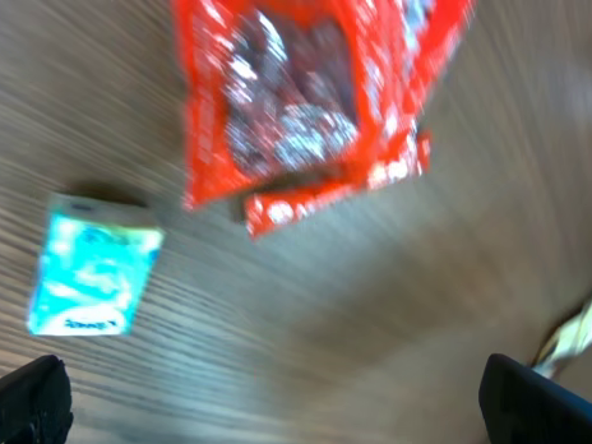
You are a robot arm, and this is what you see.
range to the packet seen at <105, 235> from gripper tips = 5.4 inches
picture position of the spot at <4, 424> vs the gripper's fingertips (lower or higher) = lower
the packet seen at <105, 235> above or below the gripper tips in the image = above
